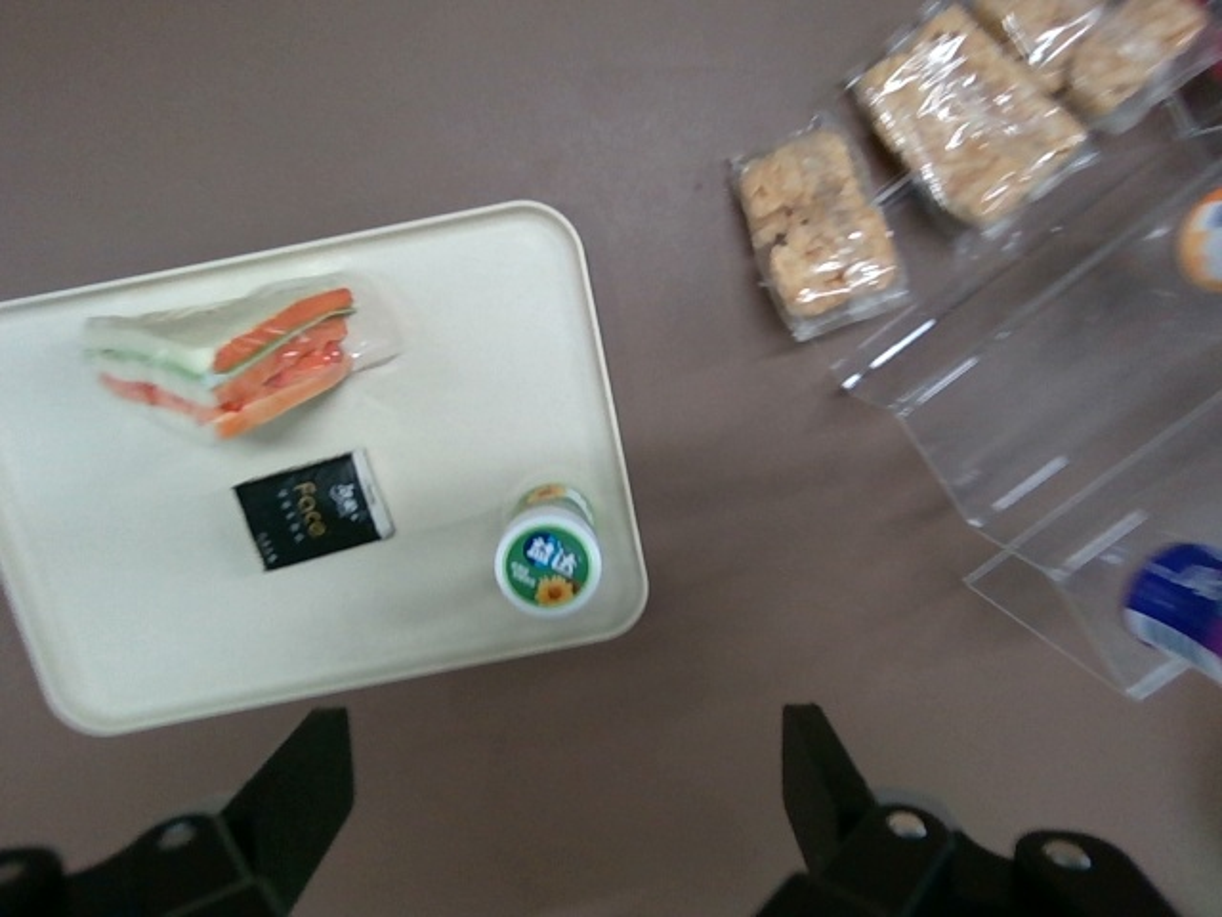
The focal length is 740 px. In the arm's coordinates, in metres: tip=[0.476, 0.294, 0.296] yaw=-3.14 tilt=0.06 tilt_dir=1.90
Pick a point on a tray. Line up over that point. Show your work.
Tray: pixel (480, 344)
Spot straight below the gripper: (596, 458)
Offset right in the picture ≈ -0.067 m
Offset up in the picture ≈ 0.070 m
Picture right, in the arm's axes = (cos(yaw), sin(yaw)) = (cos(-3.14), sin(-3.14)) = (-1.000, -0.002)
Picture up, in the arm's axes = (-sin(yaw), cos(yaw)) = (0.002, -1.000)
Move = offset right · picture right + offset up · picture up = -0.067 · (-1.000, -0.002) + 0.070 · (0.002, -1.000) = (0.067, -0.070) m
Target = tip + move = (0.476, 0.294) + (0.067, -0.070) = (0.543, 0.224) m
Length of the move = √(0.067² + (-0.070)²) = 0.097 m
Lined up before moving (within 0.02 m)? 0.097 ≥ 0.02, so no
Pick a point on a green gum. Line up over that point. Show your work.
Green gum: pixel (548, 558)
Spot straight below the gripper: (596, 458)
Offset right in the picture ≈ -0.024 m
Offset up in the picture ≈ -0.036 m
Picture right, in the arm's axes = (cos(yaw), sin(yaw)) = (cos(-3.14), sin(-3.14)) = (-1.000, -0.002)
Picture up, in the arm's axes = (-sin(yaw), cos(yaw)) = (0.002, -1.000)
Move = offset right · picture right + offset up · picture up = -0.024 · (-1.000, -0.002) + (-0.036) · (0.002, -1.000) = (0.024, 0.036) m
Target = tip + move = (0.476, 0.294) + (0.024, 0.036) = (0.500, 0.330) m
Length of the move = √(0.024² + 0.036²) = 0.043 m
Lined up before moving (within 0.02 m)? 0.043 ≥ 0.02, so no
